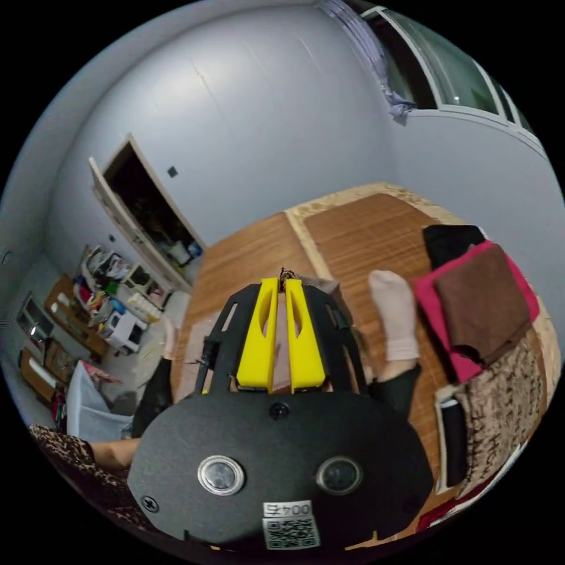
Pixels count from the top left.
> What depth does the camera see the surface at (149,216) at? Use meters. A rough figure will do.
2.41
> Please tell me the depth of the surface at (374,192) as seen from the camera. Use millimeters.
948
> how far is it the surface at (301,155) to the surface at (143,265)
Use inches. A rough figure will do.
111
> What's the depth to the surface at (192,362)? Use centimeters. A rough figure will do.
62
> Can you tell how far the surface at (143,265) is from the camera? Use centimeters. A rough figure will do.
217
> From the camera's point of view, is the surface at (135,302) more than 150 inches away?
No
